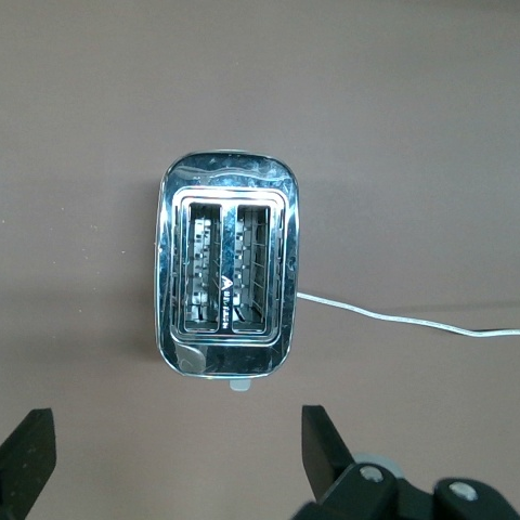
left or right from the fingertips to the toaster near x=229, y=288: right
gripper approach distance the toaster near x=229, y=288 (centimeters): 29.3
